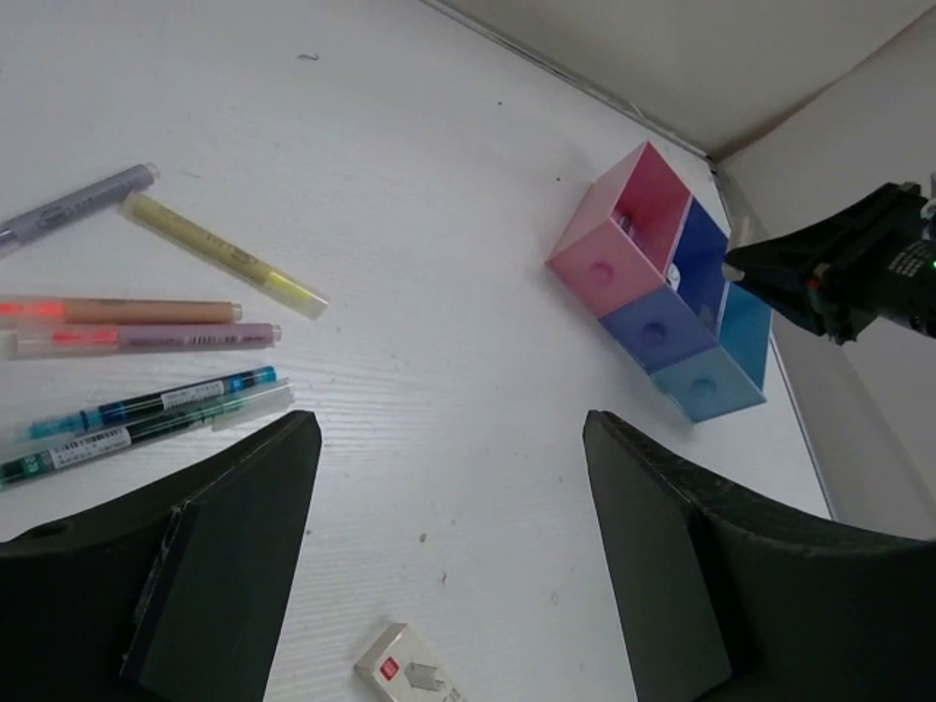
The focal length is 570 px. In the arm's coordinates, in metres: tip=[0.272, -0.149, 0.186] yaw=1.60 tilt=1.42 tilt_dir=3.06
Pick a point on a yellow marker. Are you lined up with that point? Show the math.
Yellow marker: at (141, 208)
Going straight down, the gripper lands at: (244, 536)
Gap right in the image ≈ -0.086 m
Gap up in the image ≈ 0.157 m
Image right, in the arm's axes = (cos(yaw), sin(yaw)) = (cos(1.60), sin(1.60)) = (-0.029, 1.000)
Image up, in the arm's axes = (-sin(yaw), cos(yaw)) = (-1.000, -0.029)
Move = gap right * image right + gap up * image up = -0.086 * (-0.029, 1.000) + 0.157 * (-1.000, -0.029) = (-0.155, -0.091) m
New position = tip + move = (0.272, -0.149) + (-0.155, -0.091) = (0.117, -0.240) m
Length of the move = sqrt((-0.155)^2 + (-0.091)^2) = 0.180 m
Lined up (within 0.02 m)? 0.180 >= 0.02, so no
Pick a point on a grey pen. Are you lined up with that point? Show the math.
Grey pen: at (18, 233)
Going straight down, the gripper lands at: (244, 536)
Gap right in the image ≈ -0.128 m
Gap up in the image ≈ 0.119 m
Image right, in the arm's axes = (cos(yaw), sin(yaw)) = (cos(1.60), sin(1.60)) = (-0.029, 1.000)
Image up, in the arm's axes = (-sin(yaw), cos(yaw)) = (-1.000, -0.029)
Move = gap right * image right + gap up * image up = -0.128 * (-0.029, 1.000) + 0.119 * (-1.000, -0.029) = (-0.115, -0.131) m
New position = tip + move = (0.272, -0.149) + (-0.115, -0.131) = (0.157, -0.280) m
Length of the move = sqrt((-0.115)^2 + (-0.131)^2) = 0.174 m
Lined up (within 0.02 m)? 0.174 >= 0.02, so no
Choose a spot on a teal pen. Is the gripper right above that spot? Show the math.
Teal pen: at (261, 401)
Going straight down, the gripper lands at: (244, 536)
Gap right in the image ≈ -0.005 m (as if seen from straight overhead; perspective puts the point's pixel right of the landing spot)
Gap up in the image ≈ 0.068 m
Image right, in the arm's axes = (cos(yaw), sin(yaw)) = (cos(1.60), sin(1.60)) = (-0.029, 1.000)
Image up, in the arm's axes = (-sin(yaw), cos(yaw)) = (-1.000, -0.029)
Move = gap right * image right + gap up * image up = -0.005 * (-0.029, 1.000) + 0.068 * (-1.000, -0.029) = (-0.068, -0.007) m
New position = tip + move = (0.272, -0.149) + (-0.068, -0.007) = (0.204, -0.156) m
Length of the move = sqrt((-0.068)^2 + (-0.007)^2) = 0.068 m
Lined up (within 0.02 m)? 0.068 >= 0.02, so no
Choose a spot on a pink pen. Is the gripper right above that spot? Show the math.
Pink pen: at (69, 340)
Going straight down, the gripper lands at: (244, 536)
Gap right in the image ≈ -0.095 m
Gap up in the image ≈ 0.074 m
Image right, in the arm's axes = (cos(yaw), sin(yaw)) = (cos(1.60), sin(1.60)) = (-0.029, 1.000)
Image up, in the arm's axes = (-sin(yaw), cos(yaw)) = (-1.000, -0.029)
Move = gap right * image right + gap up * image up = -0.095 * (-0.029, 1.000) + 0.074 * (-1.000, -0.029) = (-0.071, -0.097) m
New position = tip + move = (0.272, -0.149) + (-0.071, -0.097) = (0.201, -0.246) m
Length of the move = sqrt((-0.071)^2 + (-0.097)^2) = 0.120 m
Lined up (within 0.02 m)? 0.120 >= 0.02, so no
